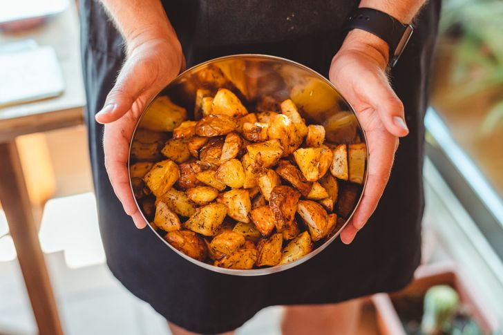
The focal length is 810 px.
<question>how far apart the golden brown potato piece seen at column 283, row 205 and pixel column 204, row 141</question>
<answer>4.0 inches.</answer>
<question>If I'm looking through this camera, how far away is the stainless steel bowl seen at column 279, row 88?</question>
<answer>30.5 inches.</answer>
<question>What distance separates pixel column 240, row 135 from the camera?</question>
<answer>30.2 inches.</answer>
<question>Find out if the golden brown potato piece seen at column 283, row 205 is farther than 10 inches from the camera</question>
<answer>Yes.</answer>
